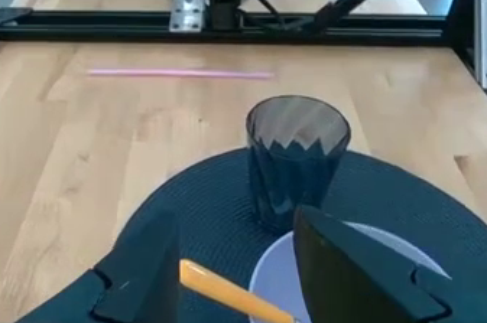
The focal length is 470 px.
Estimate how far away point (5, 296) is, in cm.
41.0
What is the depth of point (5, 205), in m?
0.489
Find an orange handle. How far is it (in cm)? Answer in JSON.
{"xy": [201, 280], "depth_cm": 28.1}
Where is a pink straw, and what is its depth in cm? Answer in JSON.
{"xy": [136, 72], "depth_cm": 67.5}
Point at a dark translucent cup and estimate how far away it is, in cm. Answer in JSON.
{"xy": [296, 127], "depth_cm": 44.7}
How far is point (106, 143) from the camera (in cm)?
56.0
